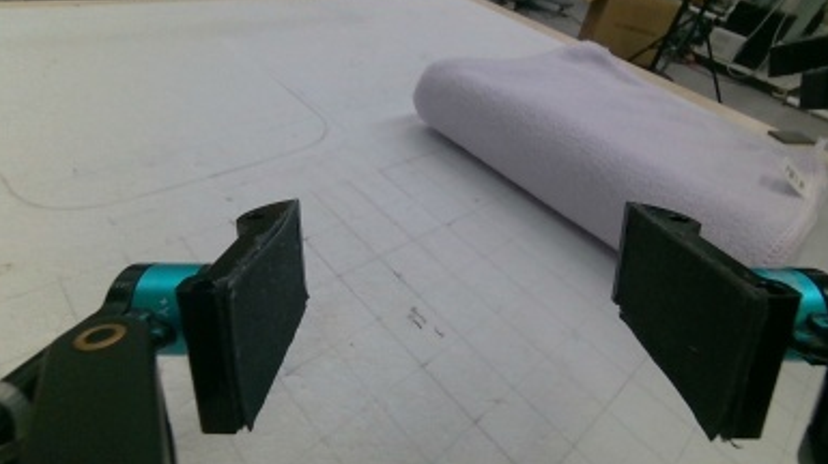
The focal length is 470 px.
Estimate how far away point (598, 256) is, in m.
0.219
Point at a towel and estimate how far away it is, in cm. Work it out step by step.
Pixel: (588, 134)
Edges: (426, 69), (808, 233)
Span in the image = √((808 − 426)² + (233 − 69)²) = 416 px
Real span ≈ 18.9 cm
Distance from the camera = focal length × real span ÷ span in the image = 470 × 18.9 ÷ 416 = 21.4 cm
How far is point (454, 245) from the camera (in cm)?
20.5
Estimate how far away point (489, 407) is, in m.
0.148
